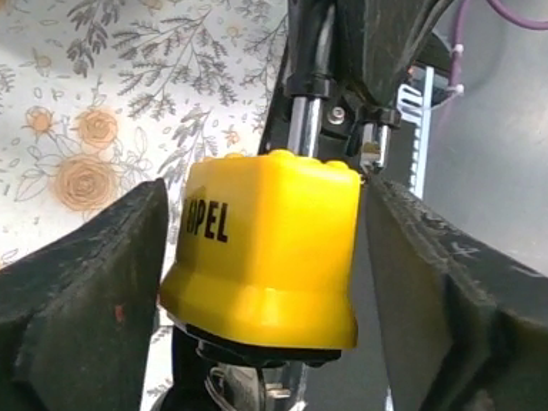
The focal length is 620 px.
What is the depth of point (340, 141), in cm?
13.1
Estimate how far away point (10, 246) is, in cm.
37.7
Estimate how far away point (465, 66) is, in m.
0.560
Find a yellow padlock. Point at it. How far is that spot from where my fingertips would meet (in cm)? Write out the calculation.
Where the fingertips would meet: at (272, 195), depth ≈ 14.9 cm
Yellow padlock: at (254, 286), depth ≈ 10.8 cm
Forward = object depth − fingertip depth = 10.8 − 14.9 = -4.1 cm
Right of the fingertips ≈ -0.2 cm
Down from the fingertips ≈ 1.1 cm
Straight-line distance = √(forward² + right² + down²) = √((-4.1)² + (-0.2)² + 1.1²) = 4.2 cm
